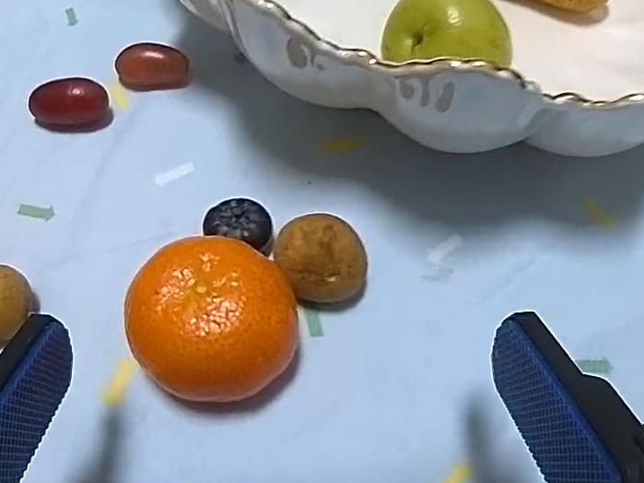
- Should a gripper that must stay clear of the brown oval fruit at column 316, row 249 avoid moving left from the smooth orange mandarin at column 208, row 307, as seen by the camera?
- no
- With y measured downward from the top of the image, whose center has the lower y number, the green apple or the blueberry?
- the green apple
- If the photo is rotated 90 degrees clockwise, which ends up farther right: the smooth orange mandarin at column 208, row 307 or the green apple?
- the green apple
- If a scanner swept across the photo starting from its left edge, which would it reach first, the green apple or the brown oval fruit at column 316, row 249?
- the brown oval fruit
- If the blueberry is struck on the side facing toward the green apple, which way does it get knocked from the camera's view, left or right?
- left
